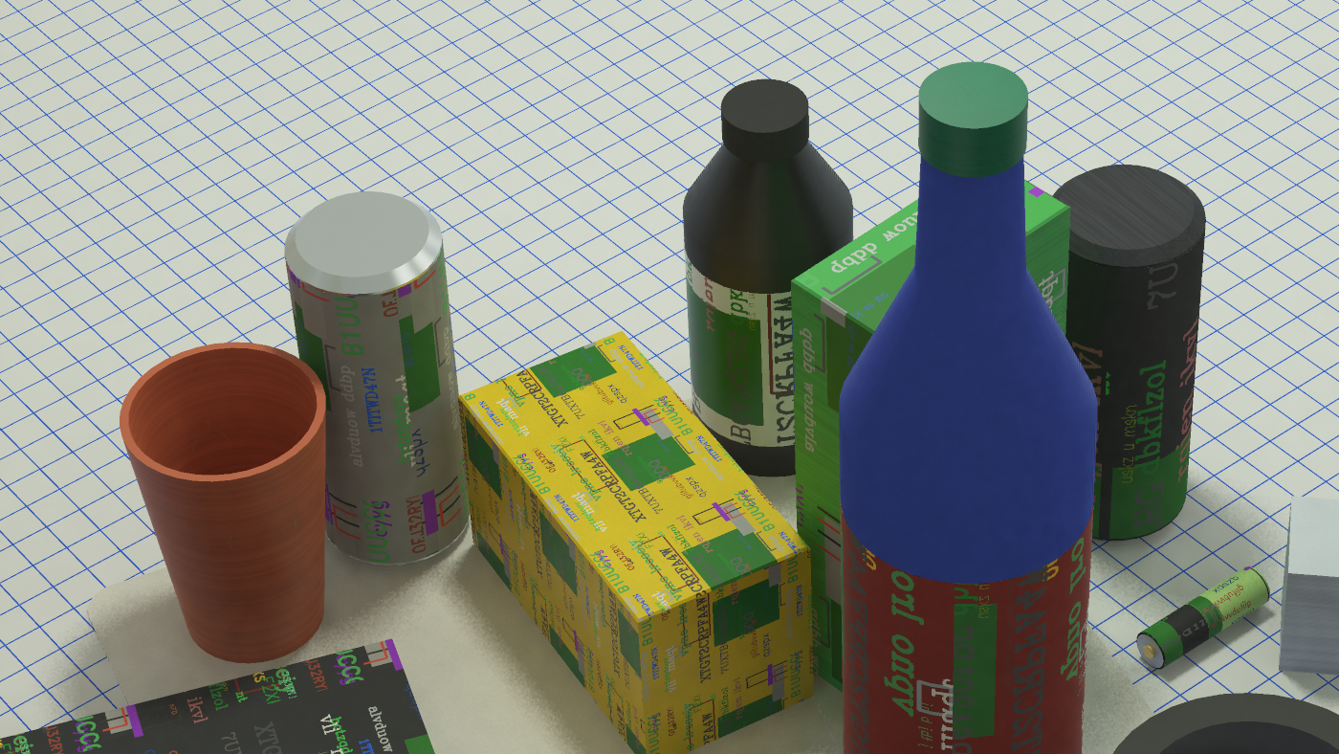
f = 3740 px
From the lens, the battery at (1203,617) is about 127 centimetres away.
Looking through the camera, the cup at (241,521) is about 124 centimetres away.
The vector from the cup at (241,521) to the spot at pixel (74,518) has a length of 14 centimetres.
Seen from the camera, the spot at pixel (1078,467) lies at a depth of 109 centimetres.
In this image, the depth of the can at (1136,336) is roughly 125 centimetres.
From the can at (1136,336) to the spot at pixel (1078,467) it is 17 centimetres.
